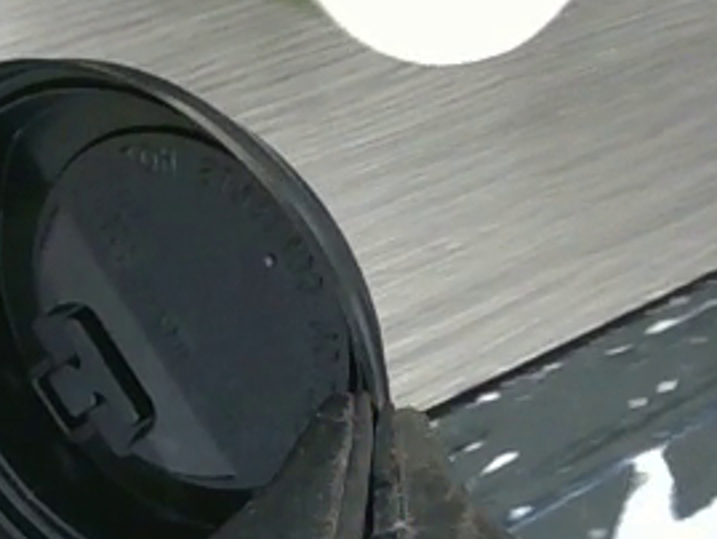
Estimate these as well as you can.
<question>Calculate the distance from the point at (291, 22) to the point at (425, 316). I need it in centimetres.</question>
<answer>11.8 centimetres</answer>
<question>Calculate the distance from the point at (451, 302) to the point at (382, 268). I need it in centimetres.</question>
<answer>3.4 centimetres</answer>
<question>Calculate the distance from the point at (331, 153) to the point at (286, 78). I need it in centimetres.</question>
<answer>3.0 centimetres</answer>
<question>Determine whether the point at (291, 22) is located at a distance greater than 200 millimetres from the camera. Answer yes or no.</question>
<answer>Yes</answer>
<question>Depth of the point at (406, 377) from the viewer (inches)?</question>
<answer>16.7 inches</answer>
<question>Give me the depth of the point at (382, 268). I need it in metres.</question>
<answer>0.406 metres</answer>
